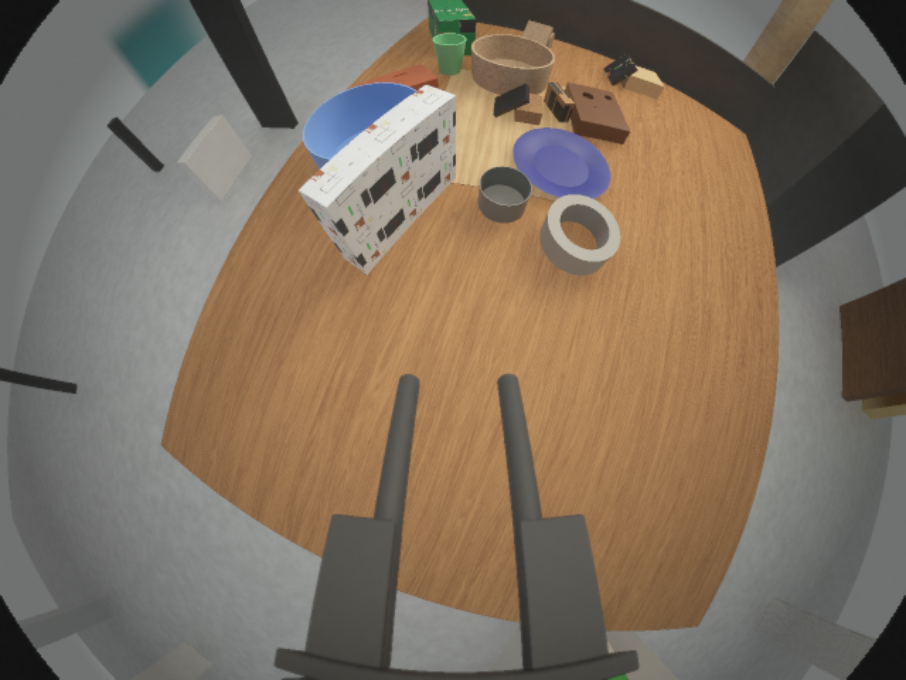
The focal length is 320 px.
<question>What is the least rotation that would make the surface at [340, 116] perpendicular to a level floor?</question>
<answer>5°</answer>
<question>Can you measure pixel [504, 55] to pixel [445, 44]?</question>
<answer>18 centimeters</answer>
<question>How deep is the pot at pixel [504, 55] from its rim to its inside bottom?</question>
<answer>7 centimeters</answer>
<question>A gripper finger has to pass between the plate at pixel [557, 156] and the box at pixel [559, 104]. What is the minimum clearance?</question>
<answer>4 centimeters</answer>
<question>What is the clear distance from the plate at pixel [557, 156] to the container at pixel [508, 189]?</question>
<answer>2 centimeters</answer>
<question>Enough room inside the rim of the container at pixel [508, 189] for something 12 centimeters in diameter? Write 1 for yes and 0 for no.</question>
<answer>0</answer>
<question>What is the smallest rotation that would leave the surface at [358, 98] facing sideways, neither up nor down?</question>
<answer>2°</answer>
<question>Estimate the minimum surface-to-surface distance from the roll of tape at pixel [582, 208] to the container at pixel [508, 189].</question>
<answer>3 centimeters</answer>
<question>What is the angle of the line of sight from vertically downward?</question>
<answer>12°</answer>
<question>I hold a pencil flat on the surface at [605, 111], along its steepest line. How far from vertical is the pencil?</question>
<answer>90°</answer>
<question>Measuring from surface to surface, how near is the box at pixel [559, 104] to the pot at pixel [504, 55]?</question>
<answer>2 centimeters</answer>
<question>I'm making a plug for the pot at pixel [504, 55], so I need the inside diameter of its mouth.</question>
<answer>17 centimeters</answer>
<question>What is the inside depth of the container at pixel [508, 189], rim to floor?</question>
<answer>4 centimeters</answer>
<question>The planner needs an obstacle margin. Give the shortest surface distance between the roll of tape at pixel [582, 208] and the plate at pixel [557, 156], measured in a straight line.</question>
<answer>1 centimeter</answer>
